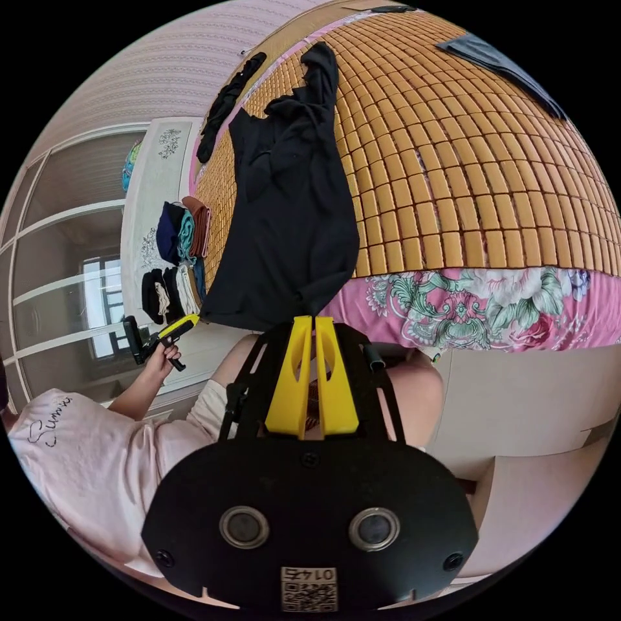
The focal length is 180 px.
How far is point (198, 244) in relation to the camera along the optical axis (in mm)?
769

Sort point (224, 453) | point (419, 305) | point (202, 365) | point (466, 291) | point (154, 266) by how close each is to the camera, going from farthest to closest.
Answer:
point (202, 365) → point (154, 266) → point (419, 305) → point (466, 291) → point (224, 453)

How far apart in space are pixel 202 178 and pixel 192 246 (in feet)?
1.796

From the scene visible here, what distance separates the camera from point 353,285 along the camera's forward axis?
276 mm

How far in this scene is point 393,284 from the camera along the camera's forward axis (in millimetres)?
231

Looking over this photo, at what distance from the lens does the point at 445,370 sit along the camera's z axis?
2.065 feet

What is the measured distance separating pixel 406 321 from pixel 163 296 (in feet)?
3.583

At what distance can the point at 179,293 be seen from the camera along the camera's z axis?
831 mm

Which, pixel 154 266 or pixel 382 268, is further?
pixel 154 266

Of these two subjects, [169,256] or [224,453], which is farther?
[169,256]

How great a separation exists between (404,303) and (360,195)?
0.571 ft

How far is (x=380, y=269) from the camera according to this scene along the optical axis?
0.237 meters

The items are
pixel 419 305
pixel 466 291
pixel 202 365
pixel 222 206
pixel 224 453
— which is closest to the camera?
pixel 224 453

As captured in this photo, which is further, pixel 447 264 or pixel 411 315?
pixel 411 315

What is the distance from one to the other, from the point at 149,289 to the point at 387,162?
1.091 m

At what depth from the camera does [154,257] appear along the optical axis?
0.958 m

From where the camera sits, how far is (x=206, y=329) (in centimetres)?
142.0

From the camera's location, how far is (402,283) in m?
0.223

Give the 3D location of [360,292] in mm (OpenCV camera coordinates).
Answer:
(74, -37, 270)

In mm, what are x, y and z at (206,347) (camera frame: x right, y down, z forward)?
(-935, 279, 1425)

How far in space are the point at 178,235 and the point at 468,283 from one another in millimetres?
1009

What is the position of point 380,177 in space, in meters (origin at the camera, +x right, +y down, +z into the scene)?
(0.096, -0.196, 0.202)

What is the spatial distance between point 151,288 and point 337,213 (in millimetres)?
992
